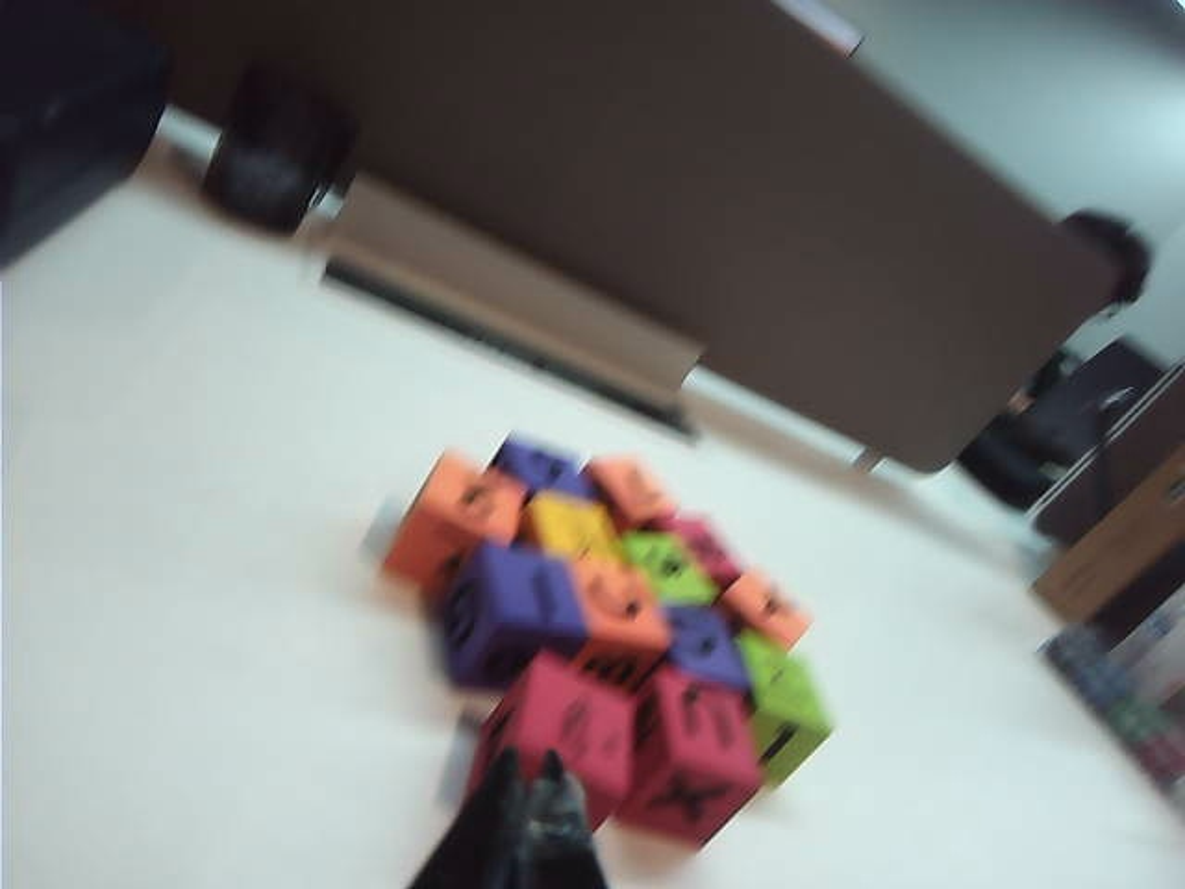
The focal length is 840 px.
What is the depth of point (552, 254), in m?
0.80
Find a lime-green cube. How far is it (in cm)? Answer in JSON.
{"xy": [791, 723], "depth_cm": 44.8}
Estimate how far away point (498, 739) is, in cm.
34.8
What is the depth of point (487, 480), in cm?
45.4
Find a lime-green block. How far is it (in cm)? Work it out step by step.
Pixel: (669, 565)
Edges: (639, 532), (697, 604)
Span in the image = √((697 − 639)² + (604 − 532)²) = 92 px
Real span ≈ 5.4 cm
Depth = focal length × real span / span in the image = 840 × 5.4 / 92 = 49.3 cm
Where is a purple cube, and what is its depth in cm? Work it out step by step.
Pixel: (511, 606)
Edges: (446, 630), (573, 589)
Span in the image = √((573 − 446)² + (630 − 589)²) = 133 px
Real span ≈ 6.4 cm
Depth = focal length × real span / span in the image = 840 × 6.4 / 133 = 40.4 cm
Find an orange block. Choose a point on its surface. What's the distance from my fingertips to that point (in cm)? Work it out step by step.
Where the fingertips would meet: pixel (526, 783), depth ≈ 9.5 cm
Orange block: pixel (750, 601), depth ≈ 50.9 cm
Ahead = object depth − fingertip depth = 50.9 − 9.5 = 41.4 cm
Right of the fingertips ≈ 9.6 cm
Down from the fingertips ≈ 5.6 cm
Straight-line distance = √(ahead² + right² + down²) = √(41.4² + 9.6² + 5.6²) = 42.9 cm
